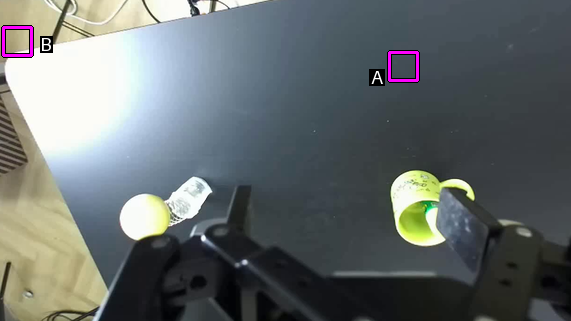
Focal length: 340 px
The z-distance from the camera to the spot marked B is 1488 mm.
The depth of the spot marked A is 525 mm.
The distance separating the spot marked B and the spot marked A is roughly 1698 mm.
